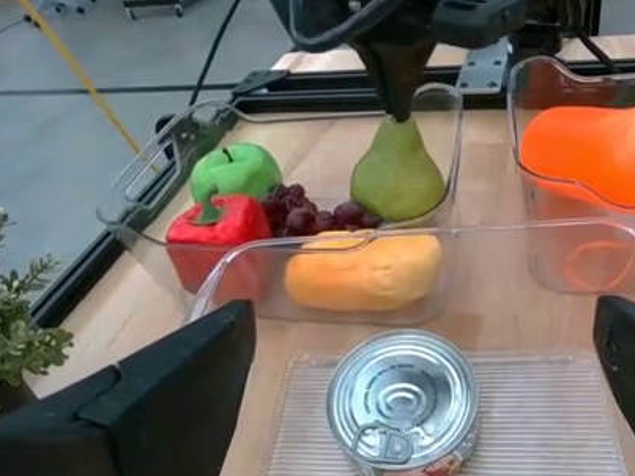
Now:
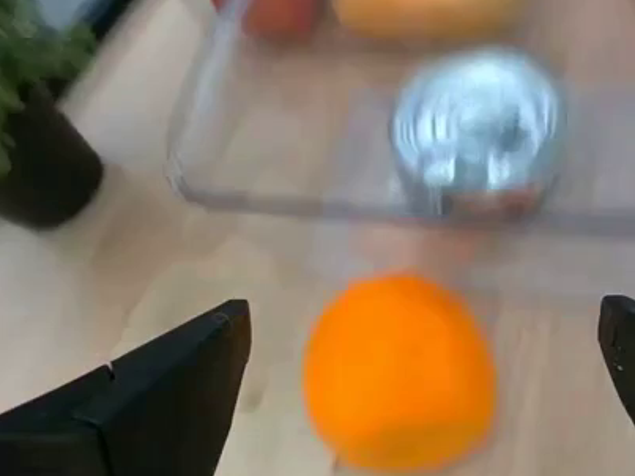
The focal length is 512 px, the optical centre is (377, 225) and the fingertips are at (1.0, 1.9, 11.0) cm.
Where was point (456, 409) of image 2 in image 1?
out of view
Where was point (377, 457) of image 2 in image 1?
out of view
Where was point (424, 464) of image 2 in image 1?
out of view
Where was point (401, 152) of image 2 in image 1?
[338, 425]
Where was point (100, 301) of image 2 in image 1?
out of view
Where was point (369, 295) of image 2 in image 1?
out of view
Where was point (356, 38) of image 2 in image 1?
[302, 309]
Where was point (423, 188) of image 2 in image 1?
[357, 458]
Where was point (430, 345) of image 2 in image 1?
out of view
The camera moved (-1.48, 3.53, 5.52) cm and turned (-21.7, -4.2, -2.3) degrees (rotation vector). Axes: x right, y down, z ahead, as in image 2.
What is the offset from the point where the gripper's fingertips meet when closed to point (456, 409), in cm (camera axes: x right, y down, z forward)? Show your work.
Match in image 1: out of view, so can't triangulate
Depth by eye: about 17.6 cm
Right of the camera = (x - centre x) * depth / focal length = (456 - 377) * 17.6 / 512 = 2.7 cm
Down from the camera = (y - centre y) * depth / focal length = (409 - 225) * 17.6 / 512 = 6.3 cm
From the fingertips = (right, down, depth) - fingertips = (2.7, 6.3, 17.6) - (1.0, 1.9, 11.0) = (1.7, 4.4, 6.6) cm
Is that point where the fingertips would close? no
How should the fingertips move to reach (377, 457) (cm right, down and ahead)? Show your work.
Match in image 1: out of view, so can't triangulate
Depth by eye: about 17.7 cm
Right of the camera = (x - centre x) * depth / focal length = (377 - 377) * 17.7 / 512 = 0.0 cm
Down from the camera = (y - centre y) * depth / focal length = (457 - 225) * 17.7 / 512 = 8.0 cm
From the fingertips = (right, down, depth) - fingertips = (0.0, 8.0, 17.7) - (1.0, 1.9, 11.0) = (-1.0, 6.1, 6.7) cm
Is that point where the fingertips would close? no
